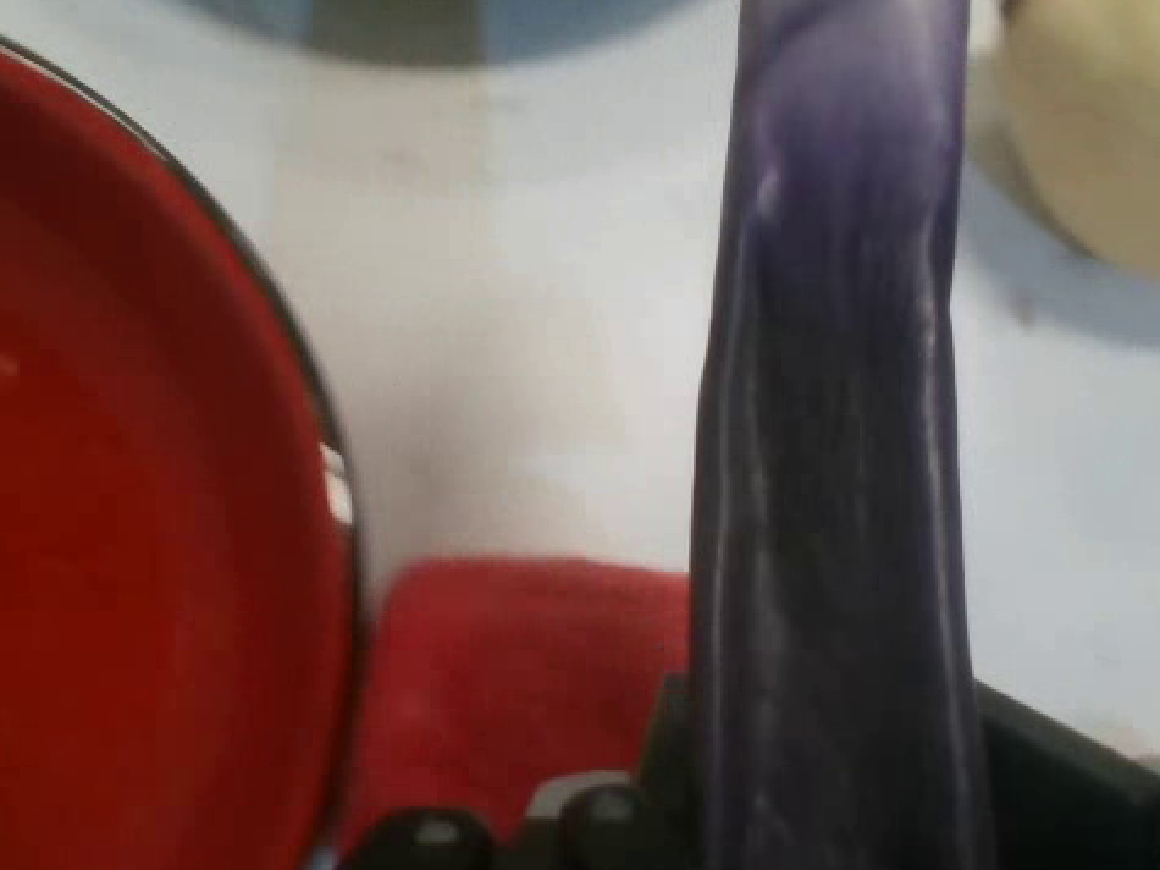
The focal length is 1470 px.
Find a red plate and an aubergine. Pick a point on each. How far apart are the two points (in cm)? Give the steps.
Red plate: at (62, 609), depth ≈ 28.4 cm
Aubergine: at (843, 775), depth ≈ 14.8 cm
Gap in the image plane ≈ 12.3 cm
Depth gap = 28.4 - 14.8 = 13.6 cm
Total distance = √(gap in the image plane² + depth gap²) = √(12.3² + 13.6²) = 18.3 cm
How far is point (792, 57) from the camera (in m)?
0.163
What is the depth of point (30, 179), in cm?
28.1
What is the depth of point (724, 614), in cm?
15.3
